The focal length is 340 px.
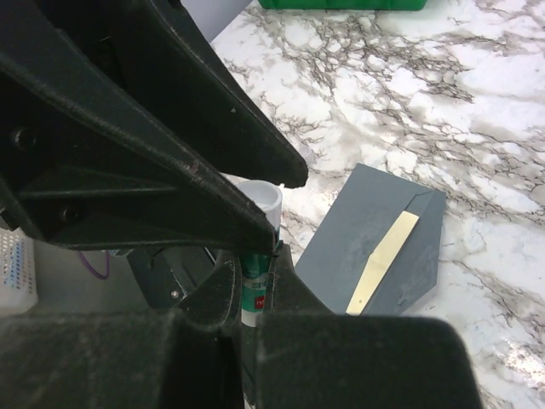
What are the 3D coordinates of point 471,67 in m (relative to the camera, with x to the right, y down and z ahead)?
(0.274, -0.193, 0.460)

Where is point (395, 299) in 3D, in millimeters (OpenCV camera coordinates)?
(135, 104, 373)

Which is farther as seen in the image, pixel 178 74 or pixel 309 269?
pixel 309 269

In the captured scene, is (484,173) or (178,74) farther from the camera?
(484,173)

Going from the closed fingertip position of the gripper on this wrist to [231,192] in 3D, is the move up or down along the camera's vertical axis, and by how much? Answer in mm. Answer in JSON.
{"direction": "up", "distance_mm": 24}

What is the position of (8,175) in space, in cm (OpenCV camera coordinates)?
(-7.6, -0.9, 9.4)

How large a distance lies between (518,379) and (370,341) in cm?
38.7

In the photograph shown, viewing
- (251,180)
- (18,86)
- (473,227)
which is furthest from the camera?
(473,227)

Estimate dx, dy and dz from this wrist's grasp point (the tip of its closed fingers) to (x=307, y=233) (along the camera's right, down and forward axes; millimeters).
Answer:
(52, 18, 315)

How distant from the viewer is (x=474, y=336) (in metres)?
0.339

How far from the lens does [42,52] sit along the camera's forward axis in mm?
78

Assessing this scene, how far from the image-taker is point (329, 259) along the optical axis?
43.5 centimetres

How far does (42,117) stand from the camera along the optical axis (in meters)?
0.090

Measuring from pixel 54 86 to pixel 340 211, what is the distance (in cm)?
40.5

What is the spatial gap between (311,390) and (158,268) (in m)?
0.560

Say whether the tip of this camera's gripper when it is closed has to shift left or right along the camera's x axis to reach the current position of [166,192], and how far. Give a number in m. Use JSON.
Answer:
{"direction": "left", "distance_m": 0.027}

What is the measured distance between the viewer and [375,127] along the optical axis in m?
0.486

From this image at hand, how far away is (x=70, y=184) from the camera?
0.101m

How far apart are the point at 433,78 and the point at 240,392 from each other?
0.518 meters

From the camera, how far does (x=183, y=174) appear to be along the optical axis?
0.095 m

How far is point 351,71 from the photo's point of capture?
0.547m

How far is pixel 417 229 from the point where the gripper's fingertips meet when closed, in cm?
30.8

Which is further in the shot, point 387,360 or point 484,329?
point 484,329

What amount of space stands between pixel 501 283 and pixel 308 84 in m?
0.410

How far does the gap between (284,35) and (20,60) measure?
2.165 ft

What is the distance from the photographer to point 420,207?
16.21 inches

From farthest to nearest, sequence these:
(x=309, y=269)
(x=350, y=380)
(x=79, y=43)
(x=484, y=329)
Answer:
(x=309, y=269) → (x=484, y=329) → (x=79, y=43) → (x=350, y=380)
